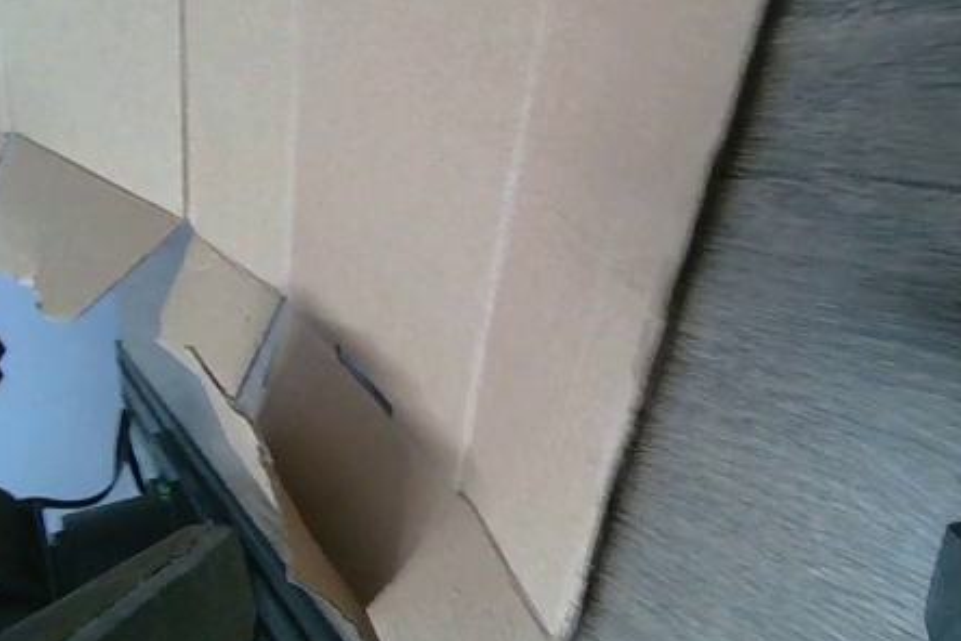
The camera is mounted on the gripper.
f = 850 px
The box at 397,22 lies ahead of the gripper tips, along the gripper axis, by 11.7 cm.
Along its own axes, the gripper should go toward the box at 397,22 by 4.3 cm to the left and 4.3 cm up.
